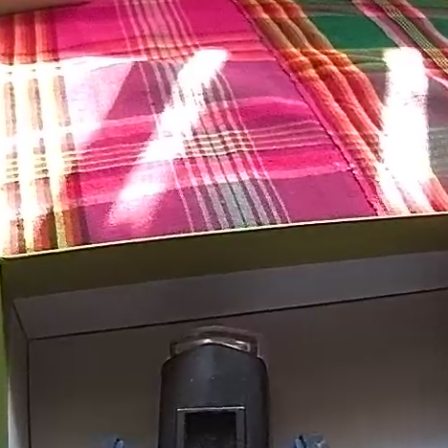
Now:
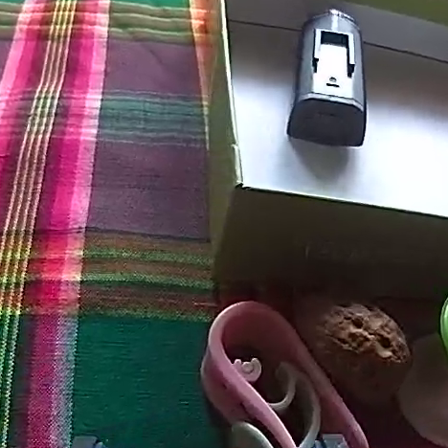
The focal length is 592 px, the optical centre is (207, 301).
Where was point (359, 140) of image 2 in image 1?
out of view
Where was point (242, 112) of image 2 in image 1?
out of view
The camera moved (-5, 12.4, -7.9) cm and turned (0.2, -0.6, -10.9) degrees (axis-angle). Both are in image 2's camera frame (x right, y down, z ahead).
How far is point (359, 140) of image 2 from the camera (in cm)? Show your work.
Match in image 1: out of view, so can't triangulate
Depth: about 19.2 cm
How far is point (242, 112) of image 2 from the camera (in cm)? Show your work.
Match in image 1: out of view, so can't triangulate
Depth: about 20.0 cm
